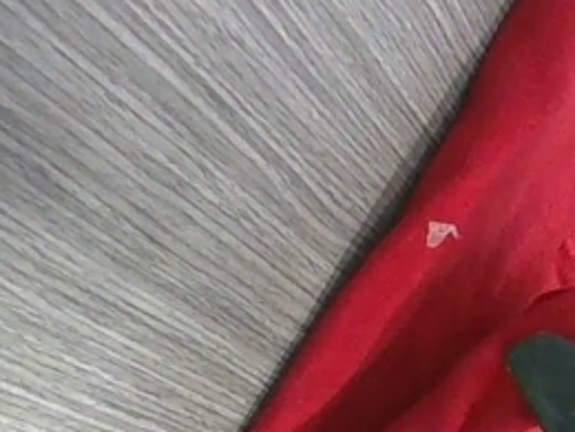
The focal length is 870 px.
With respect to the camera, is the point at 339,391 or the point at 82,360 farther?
the point at 339,391

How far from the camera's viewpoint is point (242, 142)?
21.1 centimetres

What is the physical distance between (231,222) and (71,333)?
4.9 cm

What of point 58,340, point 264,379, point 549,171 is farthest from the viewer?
point 549,171

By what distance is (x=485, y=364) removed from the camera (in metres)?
0.250

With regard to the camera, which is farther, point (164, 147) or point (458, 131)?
point (458, 131)

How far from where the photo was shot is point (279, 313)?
23.8 cm

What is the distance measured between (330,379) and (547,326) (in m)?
0.063

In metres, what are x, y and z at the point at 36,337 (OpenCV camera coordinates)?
(-0.054, 0.026, 0.182)

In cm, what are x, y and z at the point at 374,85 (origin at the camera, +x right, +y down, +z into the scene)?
(2.3, -3.4, 24.2)

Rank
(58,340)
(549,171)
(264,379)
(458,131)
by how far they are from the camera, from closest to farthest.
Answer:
(58,340) < (264,379) < (458,131) < (549,171)

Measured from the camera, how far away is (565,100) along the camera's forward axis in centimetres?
27.4

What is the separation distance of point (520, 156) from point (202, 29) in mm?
115

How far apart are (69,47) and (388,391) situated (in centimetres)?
14.3

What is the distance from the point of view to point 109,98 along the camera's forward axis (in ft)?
0.595

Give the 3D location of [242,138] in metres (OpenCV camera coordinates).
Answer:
(-0.011, -0.018, 0.211)

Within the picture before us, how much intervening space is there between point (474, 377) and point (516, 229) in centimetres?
5.8

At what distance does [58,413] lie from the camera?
0.191 meters

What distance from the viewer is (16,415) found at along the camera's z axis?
0.598 feet

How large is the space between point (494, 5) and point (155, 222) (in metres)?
0.132

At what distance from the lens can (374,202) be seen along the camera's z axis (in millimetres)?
255

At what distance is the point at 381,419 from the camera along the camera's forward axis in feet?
0.858

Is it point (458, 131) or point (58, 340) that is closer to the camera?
point (58, 340)
